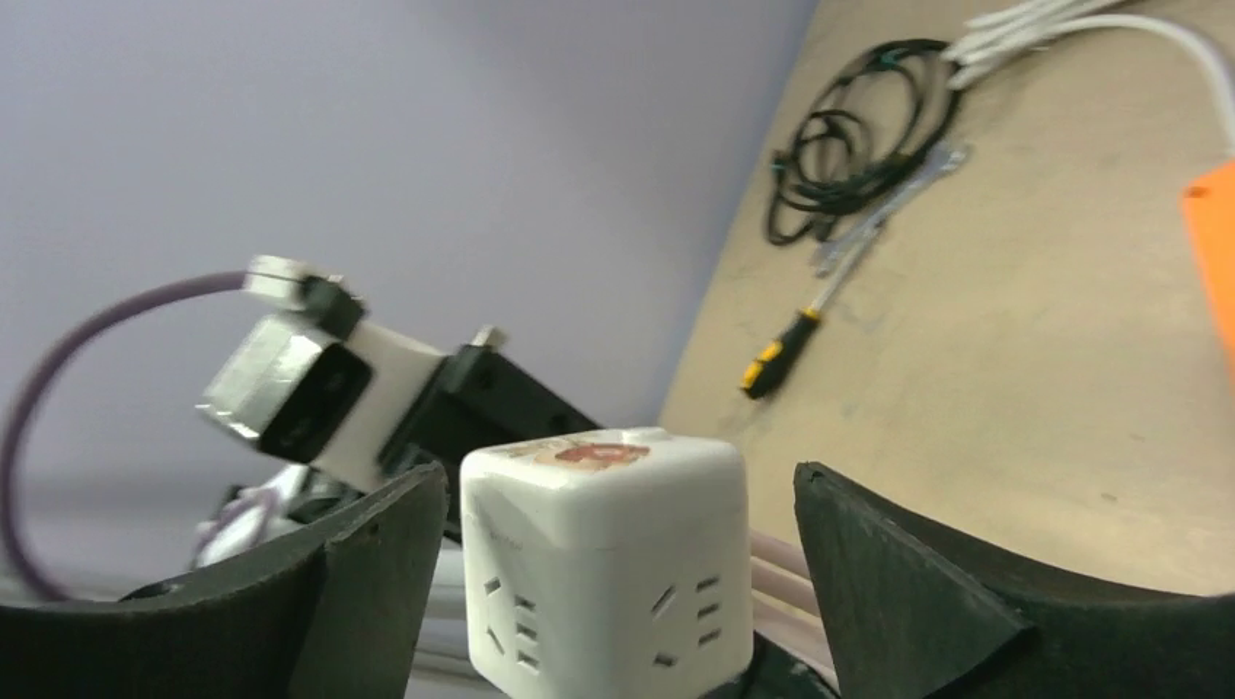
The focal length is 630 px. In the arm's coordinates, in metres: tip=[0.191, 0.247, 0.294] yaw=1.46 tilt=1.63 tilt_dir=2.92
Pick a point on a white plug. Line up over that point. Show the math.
White plug: at (606, 530)
Spot straight below the gripper: right of the picture
Offset right in the picture ≈ 0.018 m (measured in the arm's xy plane; from this camera angle, the point appears left of the landing spot)
Offset up in the picture ≈ -0.031 m
Picture right, in the arm's axes = (cos(yaw), sin(yaw)) = (cos(1.46), sin(1.46)) = (0.111, 0.994)
Picture up, in the arm's axes = (-sin(yaw), cos(yaw)) = (-0.994, 0.111)
Move = offset right × picture right + offset up × picture up = 0.018 × (0.111, 0.994) + (-0.031) × (-0.994, 0.111) = (0.033, 0.014) m
Goal = tip + move = (0.191, 0.247) + (0.033, 0.014) = (0.224, 0.261) m
Length of the move = √(0.033² + 0.014²) = 0.036 m
Already lined up (within 0.02 m)? 0.036 ≥ 0.02, so no
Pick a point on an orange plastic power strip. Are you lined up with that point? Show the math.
Orange plastic power strip: at (1202, 195)
Spot straight below the gripper: right of the picture
Offset right in the picture ≈ 0.114 m (measured in the arm's xy plane; from this camera angle, the point appears left of the landing spot)
Offset up in the picture ≈ 0.170 m
Picture right, in the arm's axes = (cos(yaw), sin(yaw)) = (cos(1.46), sin(1.46)) = (0.111, 0.994)
Picture up, in the arm's axes = (-sin(yaw), cos(yaw)) = (-0.994, 0.111)
Move = offset right × picture right + offset up × picture up = 0.114 × (0.111, 0.994) + 0.170 × (-0.994, 0.111) = (-0.156, 0.132) m
Goal = tip + move = (0.191, 0.247) + (-0.156, 0.132) = (0.035, 0.379) m
Length of the move = √((-0.156)² + 0.132²) = 0.204 m
Lined up (within 0.02 m)? 0.204 ≥ 0.02, so no
